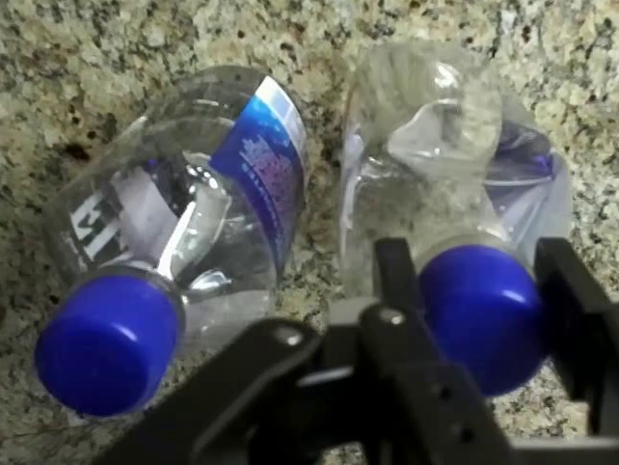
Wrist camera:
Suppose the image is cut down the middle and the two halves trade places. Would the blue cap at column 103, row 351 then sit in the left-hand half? no
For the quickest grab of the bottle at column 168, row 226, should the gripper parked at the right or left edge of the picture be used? left
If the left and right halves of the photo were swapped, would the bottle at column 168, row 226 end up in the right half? yes
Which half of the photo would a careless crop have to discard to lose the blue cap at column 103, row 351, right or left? left
